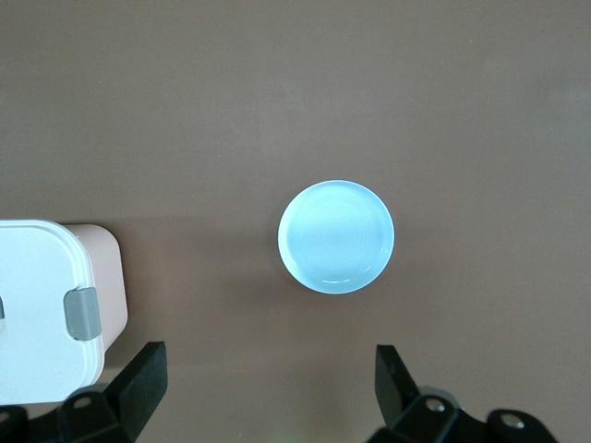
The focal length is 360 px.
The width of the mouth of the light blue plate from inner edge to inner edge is 6.6 inches.
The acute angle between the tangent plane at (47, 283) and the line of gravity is 88°.
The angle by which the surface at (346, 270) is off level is 5°.
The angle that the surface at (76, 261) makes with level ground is 28°.
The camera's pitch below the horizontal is 82°.
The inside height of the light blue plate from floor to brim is 0.5 inches.
